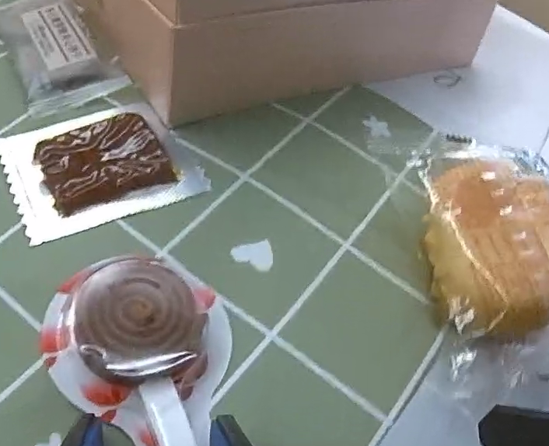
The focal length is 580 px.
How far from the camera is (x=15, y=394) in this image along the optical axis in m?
0.158

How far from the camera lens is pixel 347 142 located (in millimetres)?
260

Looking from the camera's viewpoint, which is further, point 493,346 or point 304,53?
point 304,53

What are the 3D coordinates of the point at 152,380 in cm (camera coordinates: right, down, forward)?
(-3.6, 4.6, 16.5)

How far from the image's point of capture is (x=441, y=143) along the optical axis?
27.4 centimetres

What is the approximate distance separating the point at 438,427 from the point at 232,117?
155mm

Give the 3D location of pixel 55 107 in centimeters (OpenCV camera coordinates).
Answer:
(-9.5, -5.3, 24.4)

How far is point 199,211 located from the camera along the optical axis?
219 millimetres

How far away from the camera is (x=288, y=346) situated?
190mm

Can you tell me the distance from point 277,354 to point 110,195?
87 mm

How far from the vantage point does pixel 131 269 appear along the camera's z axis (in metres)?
0.178

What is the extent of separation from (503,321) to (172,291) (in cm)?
11.3

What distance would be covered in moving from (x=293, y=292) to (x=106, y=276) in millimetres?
66

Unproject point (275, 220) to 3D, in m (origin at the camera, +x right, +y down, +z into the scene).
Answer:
(0.000, -0.001, 0.223)

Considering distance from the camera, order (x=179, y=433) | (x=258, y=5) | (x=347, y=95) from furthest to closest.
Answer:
1. (x=347, y=95)
2. (x=258, y=5)
3. (x=179, y=433)

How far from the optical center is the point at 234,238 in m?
0.213

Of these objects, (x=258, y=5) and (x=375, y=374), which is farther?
(x=258, y=5)

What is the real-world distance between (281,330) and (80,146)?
4.38 inches

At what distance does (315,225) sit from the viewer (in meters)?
0.226

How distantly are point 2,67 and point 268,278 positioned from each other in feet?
0.562

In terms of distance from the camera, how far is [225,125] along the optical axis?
0.829 feet

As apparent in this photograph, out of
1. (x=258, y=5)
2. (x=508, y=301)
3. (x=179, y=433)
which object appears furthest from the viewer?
(x=258, y=5)

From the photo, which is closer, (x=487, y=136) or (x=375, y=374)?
(x=375, y=374)
